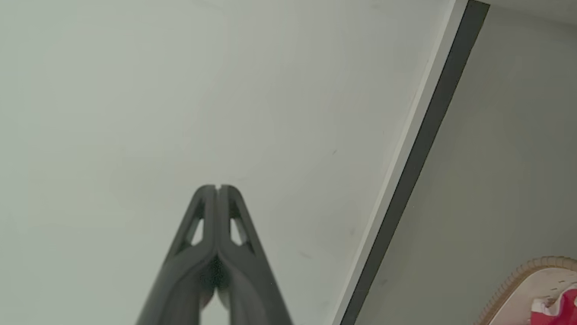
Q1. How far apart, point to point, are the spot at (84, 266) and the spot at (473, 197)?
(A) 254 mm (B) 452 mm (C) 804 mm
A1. C

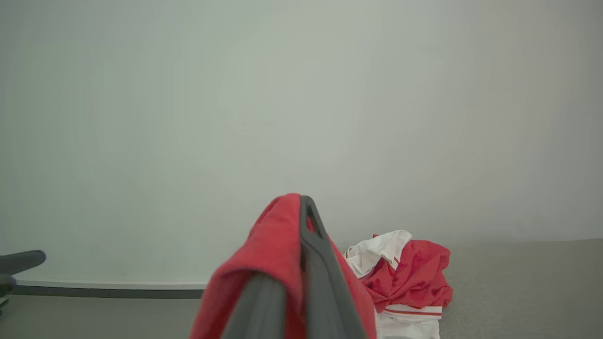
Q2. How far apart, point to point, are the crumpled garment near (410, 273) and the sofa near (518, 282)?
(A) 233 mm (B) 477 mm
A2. A

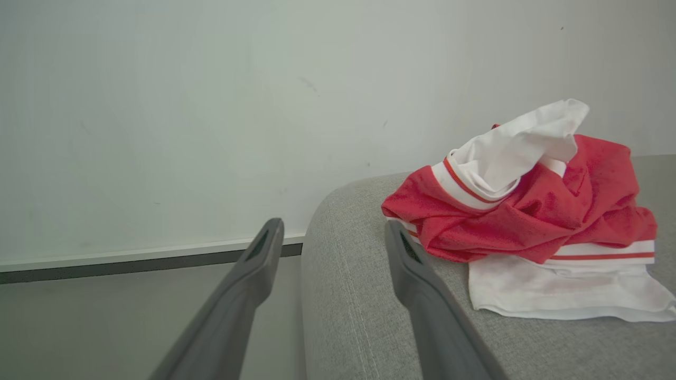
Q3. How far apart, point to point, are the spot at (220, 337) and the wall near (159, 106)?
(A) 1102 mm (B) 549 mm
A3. B

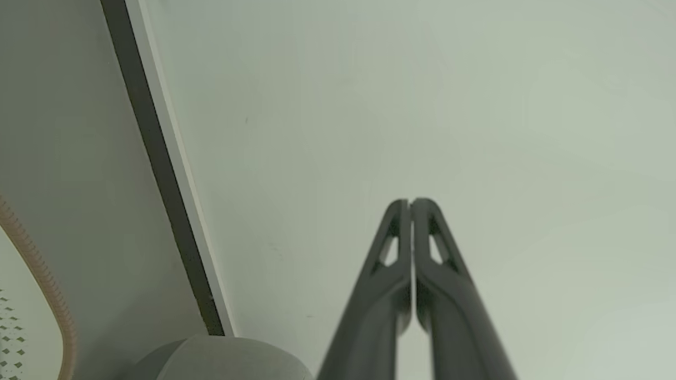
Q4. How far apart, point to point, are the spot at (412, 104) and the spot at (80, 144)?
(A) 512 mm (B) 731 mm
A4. A

